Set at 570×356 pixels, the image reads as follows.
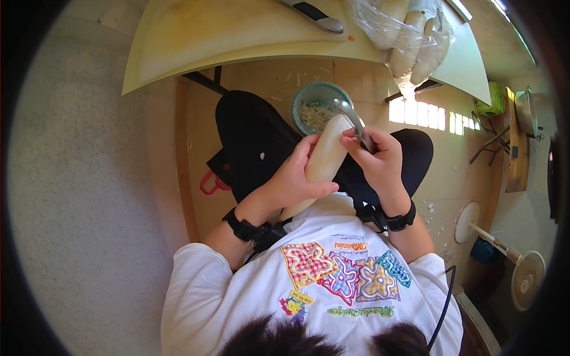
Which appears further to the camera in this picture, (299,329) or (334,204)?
(334,204)

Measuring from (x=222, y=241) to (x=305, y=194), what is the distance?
17.3 cm

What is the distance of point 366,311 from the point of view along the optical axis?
0.163m

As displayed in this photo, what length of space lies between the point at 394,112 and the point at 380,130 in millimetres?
935

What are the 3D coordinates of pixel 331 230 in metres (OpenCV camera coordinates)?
(0.081, 0.089, 0.292)

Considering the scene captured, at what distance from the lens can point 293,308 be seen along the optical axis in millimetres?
168

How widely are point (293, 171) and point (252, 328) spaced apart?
215mm

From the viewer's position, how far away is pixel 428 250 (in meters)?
0.262

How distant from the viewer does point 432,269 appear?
214mm

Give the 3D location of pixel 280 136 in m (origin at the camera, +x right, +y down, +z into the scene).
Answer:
(-0.010, -0.112, 0.475)

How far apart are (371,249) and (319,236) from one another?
0.088 meters

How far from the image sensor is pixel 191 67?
0.270 m

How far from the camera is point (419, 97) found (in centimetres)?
85.2

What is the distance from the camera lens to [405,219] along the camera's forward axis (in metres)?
0.257

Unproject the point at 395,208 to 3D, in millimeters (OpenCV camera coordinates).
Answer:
(182, 50, 255)

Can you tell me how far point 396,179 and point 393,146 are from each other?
5.0cm

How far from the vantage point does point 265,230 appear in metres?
0.319

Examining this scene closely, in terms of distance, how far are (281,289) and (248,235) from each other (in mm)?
140

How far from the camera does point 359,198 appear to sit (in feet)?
1.254
